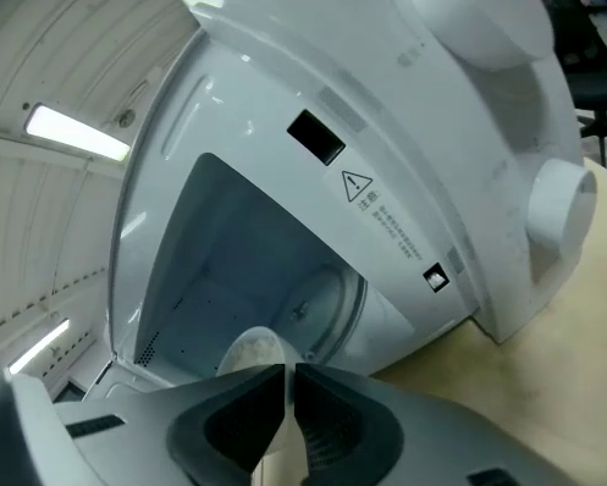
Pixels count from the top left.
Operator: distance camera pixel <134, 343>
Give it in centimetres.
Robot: About 13.8 centimetres.
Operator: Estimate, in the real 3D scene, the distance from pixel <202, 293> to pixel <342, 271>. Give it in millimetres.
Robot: About 292 millimetres.
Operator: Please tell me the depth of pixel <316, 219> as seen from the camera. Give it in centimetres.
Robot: About 9.1 centimetres.
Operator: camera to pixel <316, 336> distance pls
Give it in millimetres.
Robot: About 210 millimetres.
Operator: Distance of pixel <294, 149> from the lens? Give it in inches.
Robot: About 3.0 inches.
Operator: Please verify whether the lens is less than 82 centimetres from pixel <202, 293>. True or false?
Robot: True.
